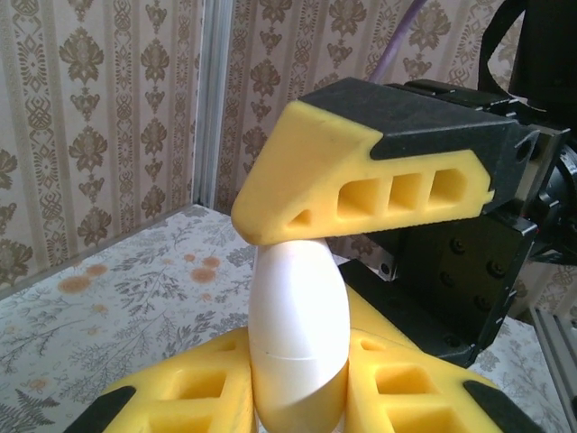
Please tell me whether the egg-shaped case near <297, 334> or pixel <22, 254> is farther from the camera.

pixel <22, 254>

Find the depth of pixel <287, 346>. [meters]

around 0.067 meters

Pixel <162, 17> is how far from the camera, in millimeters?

around 596 millimeters

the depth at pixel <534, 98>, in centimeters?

around 15.5 centimeters

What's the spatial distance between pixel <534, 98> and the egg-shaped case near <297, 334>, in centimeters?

around 15.7 centimeters

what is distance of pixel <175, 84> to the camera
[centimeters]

around 67.5 centimeters

